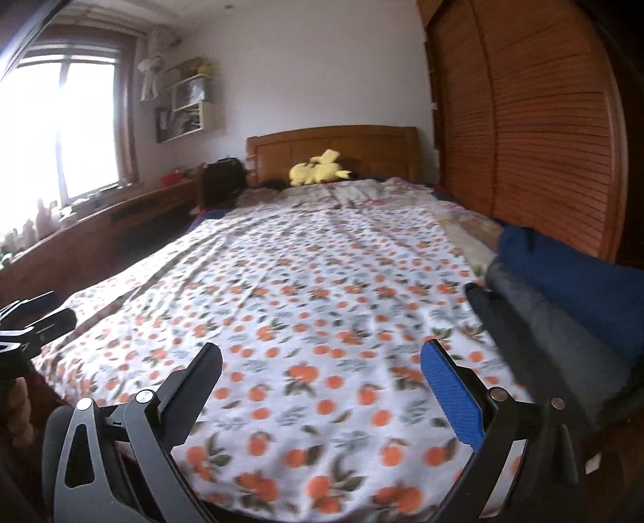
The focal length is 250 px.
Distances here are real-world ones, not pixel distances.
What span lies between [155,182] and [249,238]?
1.790 m

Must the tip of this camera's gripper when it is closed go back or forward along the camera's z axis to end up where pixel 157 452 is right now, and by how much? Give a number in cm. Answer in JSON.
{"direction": "back", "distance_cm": 8.8}

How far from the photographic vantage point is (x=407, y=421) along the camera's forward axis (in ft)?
0.703

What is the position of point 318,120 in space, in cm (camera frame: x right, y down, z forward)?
(-2.6, -135.5, 188.0)

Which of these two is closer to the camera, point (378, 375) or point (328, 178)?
point (378, 375)

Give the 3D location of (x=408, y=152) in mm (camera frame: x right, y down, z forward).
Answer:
(737, -1033, 1830)

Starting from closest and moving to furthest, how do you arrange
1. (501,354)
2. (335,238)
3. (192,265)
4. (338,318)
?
(501,354), (338,318), (192,265), (335,238)

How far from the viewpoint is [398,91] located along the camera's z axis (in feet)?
5.475

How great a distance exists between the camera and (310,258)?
71.0 centimetres

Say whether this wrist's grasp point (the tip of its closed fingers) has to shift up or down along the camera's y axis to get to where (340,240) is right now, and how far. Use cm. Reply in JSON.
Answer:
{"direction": "up", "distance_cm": 14.6}

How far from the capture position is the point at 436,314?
1.382 feet

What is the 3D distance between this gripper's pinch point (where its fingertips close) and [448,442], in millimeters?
187

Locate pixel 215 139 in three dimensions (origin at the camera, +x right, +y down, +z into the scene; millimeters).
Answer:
(-1046, -1327, 2020)

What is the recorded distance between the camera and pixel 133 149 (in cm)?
150.5

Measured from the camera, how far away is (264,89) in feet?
5.814

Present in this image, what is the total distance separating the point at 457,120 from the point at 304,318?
1.559 m

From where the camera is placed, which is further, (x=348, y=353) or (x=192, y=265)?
(x=192, y=265)

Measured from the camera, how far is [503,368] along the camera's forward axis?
0.255 metres

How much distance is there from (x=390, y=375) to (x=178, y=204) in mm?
2058

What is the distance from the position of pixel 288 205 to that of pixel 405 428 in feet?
4.678

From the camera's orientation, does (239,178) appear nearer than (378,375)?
No

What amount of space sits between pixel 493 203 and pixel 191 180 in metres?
2.349

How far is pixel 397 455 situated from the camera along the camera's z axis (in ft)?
0.605

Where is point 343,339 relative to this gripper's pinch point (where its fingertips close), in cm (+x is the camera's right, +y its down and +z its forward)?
(3.2, 6.7, 25.0)

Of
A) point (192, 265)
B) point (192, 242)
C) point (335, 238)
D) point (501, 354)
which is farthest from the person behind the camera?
point (192, 242)

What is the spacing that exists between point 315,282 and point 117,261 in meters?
1.366

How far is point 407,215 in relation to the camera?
3.407ft
